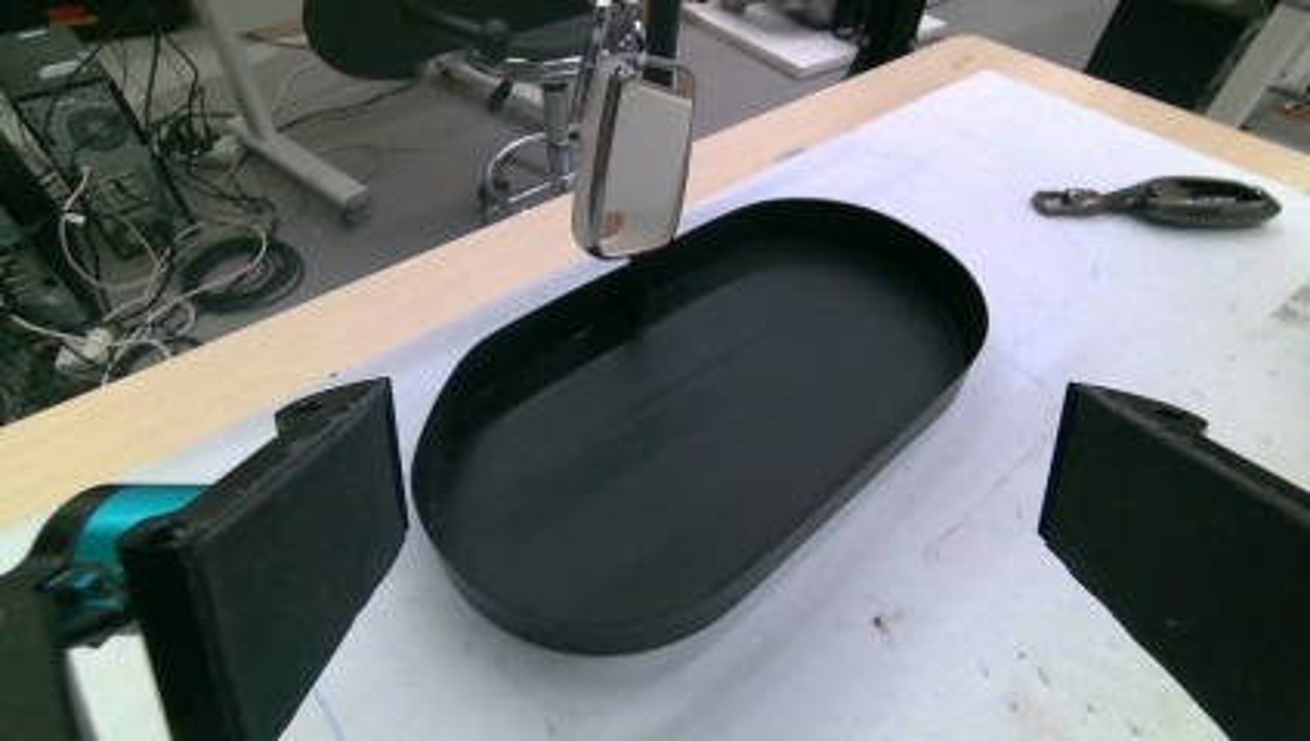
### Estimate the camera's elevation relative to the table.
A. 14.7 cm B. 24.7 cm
B. 24.7 cm

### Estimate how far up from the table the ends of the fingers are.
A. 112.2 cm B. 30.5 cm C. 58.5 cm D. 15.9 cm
D. 15.9 cm

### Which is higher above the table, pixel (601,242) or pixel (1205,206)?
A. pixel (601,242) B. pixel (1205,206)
A. pixel (601,242)

